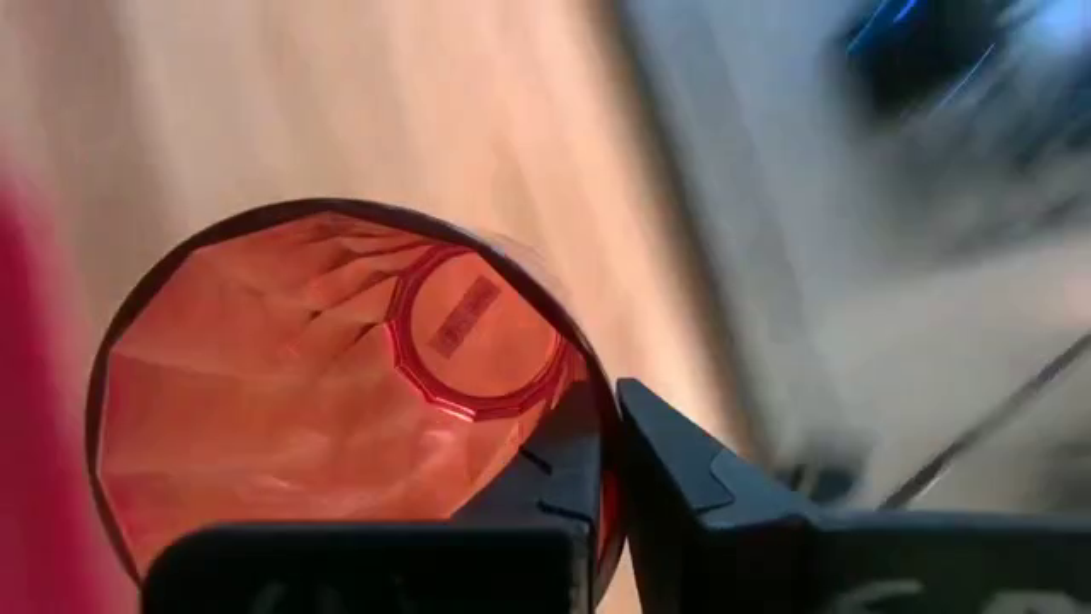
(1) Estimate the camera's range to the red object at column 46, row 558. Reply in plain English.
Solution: 205 mm or so.
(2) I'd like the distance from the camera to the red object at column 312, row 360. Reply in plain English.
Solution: Close to 138 mm.
